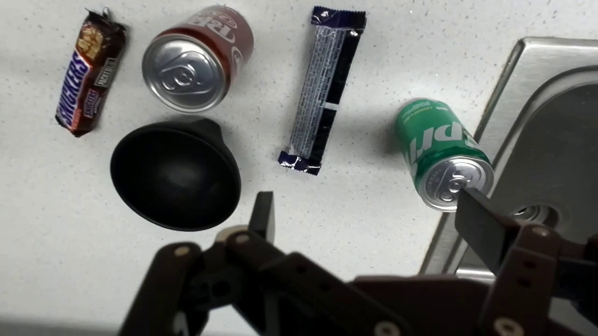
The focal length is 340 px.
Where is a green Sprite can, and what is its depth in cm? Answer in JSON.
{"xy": [427, 130], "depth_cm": 27.7}
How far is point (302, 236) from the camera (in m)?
0.430
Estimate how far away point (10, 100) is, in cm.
35.7
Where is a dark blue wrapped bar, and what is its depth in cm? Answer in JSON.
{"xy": [322, 93], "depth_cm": 31.1}
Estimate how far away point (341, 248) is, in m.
0.433
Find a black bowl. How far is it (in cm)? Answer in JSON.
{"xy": [175, 180], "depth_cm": 35.8}
